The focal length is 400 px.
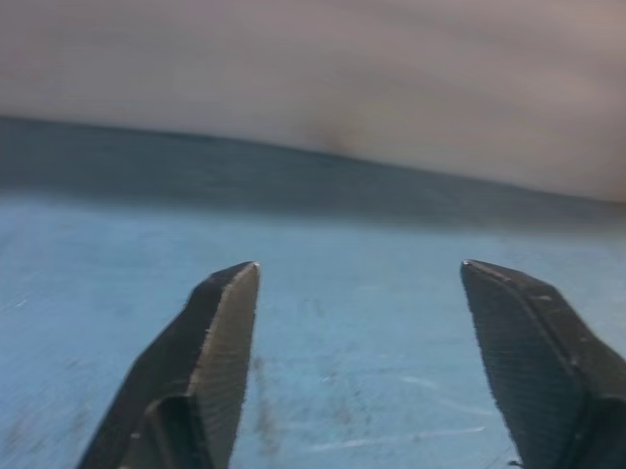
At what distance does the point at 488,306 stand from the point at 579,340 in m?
0.02

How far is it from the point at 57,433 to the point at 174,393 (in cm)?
16.2

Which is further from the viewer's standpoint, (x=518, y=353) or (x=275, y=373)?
(x=275, y=373)

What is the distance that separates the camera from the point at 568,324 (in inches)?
2.77

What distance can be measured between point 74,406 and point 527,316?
0.665 feet

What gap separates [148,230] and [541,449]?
30.5 centimetres

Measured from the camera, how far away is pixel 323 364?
0.792 feet

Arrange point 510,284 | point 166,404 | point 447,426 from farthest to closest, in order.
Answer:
1. point 447,426
2. point 510,284
3. point 166,404

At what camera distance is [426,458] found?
202mm

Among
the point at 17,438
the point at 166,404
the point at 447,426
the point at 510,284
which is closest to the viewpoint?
the point at 166,404

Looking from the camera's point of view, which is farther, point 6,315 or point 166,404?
point 6,315

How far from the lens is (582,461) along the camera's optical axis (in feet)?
0.21

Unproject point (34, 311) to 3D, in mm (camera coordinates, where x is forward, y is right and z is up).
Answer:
(230, -161, -45)

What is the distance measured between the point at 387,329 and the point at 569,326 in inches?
8.51

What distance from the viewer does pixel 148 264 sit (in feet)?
0.93

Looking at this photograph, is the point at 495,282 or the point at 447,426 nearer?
the point at 495,282

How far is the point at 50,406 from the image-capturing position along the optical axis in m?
0.19

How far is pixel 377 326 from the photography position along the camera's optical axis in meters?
0.28

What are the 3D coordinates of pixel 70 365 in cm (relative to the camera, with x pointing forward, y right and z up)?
(20.5, -12.6, -6.8)

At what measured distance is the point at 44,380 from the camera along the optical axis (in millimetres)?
196

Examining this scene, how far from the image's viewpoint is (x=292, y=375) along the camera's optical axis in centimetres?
22.9

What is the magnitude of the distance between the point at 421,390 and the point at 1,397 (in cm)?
21.9

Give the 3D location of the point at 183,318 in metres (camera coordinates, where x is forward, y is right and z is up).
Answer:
(0.074, -0.024, -0.016)
